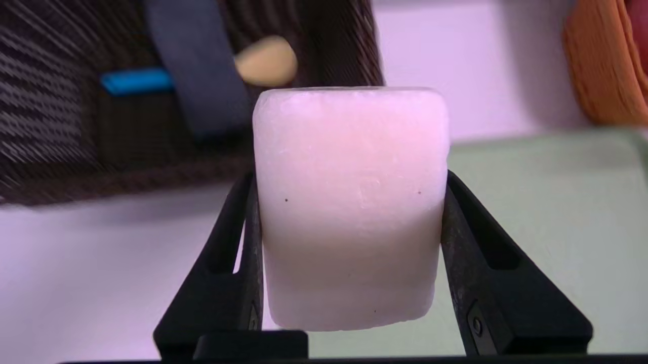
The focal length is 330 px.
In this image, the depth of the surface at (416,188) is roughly 110 mm.
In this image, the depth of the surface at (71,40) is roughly 298 mm.
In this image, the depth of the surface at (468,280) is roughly 94 mm.
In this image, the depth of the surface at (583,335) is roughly 68 mm.
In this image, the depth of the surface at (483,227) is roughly 99 mm.
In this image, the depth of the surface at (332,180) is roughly 109 mm.
